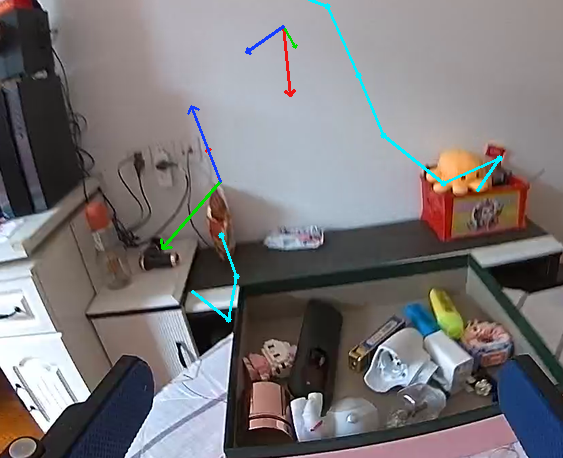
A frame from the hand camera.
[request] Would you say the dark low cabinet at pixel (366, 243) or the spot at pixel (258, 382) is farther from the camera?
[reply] dark low cabinet at pixel (366, 243)
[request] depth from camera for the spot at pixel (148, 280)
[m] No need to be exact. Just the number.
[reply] 1.2
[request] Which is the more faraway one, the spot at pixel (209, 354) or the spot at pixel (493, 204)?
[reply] spot at pixel (493, 204)
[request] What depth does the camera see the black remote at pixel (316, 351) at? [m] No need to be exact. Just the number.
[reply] 0.4
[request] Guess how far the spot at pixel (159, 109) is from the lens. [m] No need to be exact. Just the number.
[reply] 1.3
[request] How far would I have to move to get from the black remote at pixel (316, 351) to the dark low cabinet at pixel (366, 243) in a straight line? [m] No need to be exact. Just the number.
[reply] 1.0
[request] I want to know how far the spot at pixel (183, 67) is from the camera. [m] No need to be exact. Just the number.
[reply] 1.2
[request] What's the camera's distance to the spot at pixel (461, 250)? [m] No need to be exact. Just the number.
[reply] 1.2
